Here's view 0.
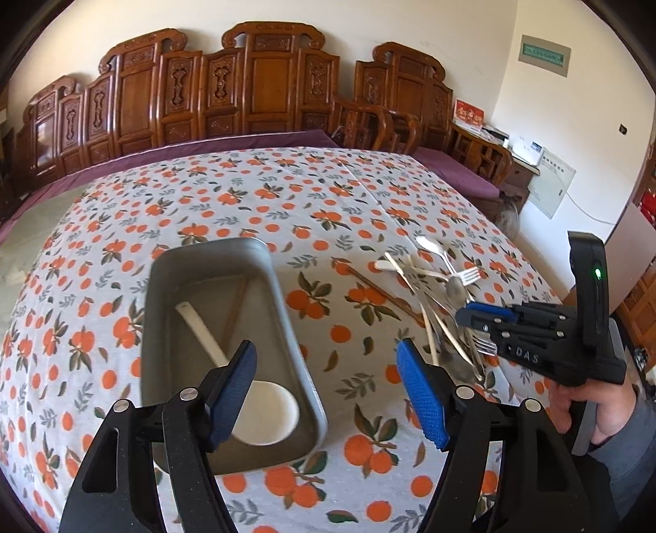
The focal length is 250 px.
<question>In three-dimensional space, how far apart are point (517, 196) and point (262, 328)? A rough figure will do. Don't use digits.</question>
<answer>seventy-four inches</answer>
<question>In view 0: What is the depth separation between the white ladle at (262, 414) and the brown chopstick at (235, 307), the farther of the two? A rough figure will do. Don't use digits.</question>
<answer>four inches</answer>
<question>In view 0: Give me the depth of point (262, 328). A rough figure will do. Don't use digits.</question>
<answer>nine inches</answer>
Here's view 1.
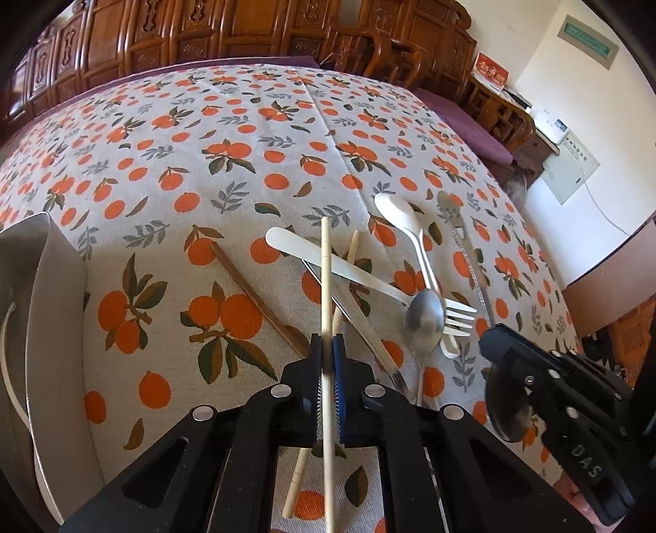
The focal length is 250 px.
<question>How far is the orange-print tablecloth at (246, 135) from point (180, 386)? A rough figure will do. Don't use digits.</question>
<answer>nine inches</answer>
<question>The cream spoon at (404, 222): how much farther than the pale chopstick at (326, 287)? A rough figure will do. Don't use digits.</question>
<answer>two inches</answer>
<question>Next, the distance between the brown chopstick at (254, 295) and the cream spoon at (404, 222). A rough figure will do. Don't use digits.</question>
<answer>five inches</answer>
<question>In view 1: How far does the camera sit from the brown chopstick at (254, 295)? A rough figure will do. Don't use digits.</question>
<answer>six inches</answer>
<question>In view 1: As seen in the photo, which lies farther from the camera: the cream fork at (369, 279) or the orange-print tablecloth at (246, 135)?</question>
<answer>the orange-print tablecloth</answer>
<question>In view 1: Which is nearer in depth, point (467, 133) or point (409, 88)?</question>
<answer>point (409, 88)</answer>
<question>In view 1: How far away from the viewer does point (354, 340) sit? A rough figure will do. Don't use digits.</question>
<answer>six inches</answer>
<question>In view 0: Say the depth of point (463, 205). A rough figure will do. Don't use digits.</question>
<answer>twenty-one inches</answer>
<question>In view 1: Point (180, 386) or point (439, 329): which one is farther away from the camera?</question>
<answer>point (439, 329)</answer>
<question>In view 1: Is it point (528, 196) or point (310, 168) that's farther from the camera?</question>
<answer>point (528, 196)</answer>
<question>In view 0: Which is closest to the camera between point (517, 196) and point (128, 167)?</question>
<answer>point (128, 167)</answer>
